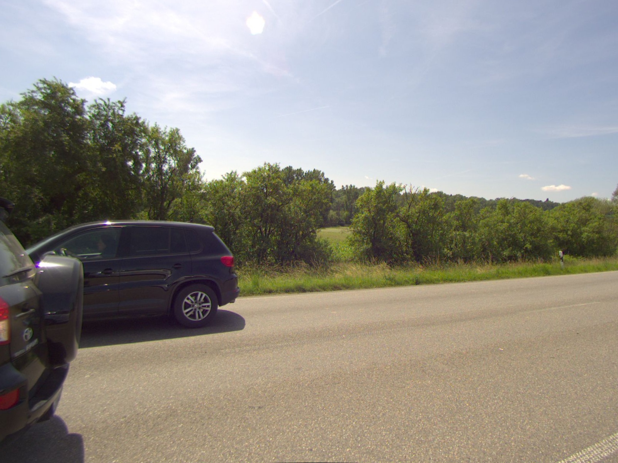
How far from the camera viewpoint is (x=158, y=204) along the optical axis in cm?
1662

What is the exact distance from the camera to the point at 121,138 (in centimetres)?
1541

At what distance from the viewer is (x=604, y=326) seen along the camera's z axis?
6.27 m

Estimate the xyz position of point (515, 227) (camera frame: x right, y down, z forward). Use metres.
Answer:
(15.78, -0.29, 28.72)

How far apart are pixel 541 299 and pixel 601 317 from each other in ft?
5.52

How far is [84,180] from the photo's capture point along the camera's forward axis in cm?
1713

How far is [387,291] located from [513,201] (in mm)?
25025

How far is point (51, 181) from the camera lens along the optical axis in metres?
14.1

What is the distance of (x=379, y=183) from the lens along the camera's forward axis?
2279 cm

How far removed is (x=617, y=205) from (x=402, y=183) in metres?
62.2

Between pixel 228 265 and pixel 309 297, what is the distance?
3.07 m

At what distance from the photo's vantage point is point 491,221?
26.7 meters

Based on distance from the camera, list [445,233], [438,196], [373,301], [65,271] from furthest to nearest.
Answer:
[445,233], [438,196], [373,301], [65,271]

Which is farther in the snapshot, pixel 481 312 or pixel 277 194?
pixel 277 194

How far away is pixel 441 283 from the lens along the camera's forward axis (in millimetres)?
11642

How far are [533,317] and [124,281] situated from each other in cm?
701

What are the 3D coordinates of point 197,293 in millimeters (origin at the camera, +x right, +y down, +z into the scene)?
(-1765, 942, 6057)

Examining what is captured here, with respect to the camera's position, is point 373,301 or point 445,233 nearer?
point 373,301

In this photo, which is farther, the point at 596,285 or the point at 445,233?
the point at 445,233

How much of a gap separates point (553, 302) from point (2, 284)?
9676 millimetres

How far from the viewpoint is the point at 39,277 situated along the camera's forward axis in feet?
7.91

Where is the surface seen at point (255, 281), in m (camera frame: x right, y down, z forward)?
(-0.93, 0.84, 6.58)

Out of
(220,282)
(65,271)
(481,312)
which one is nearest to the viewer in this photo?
(65,271)
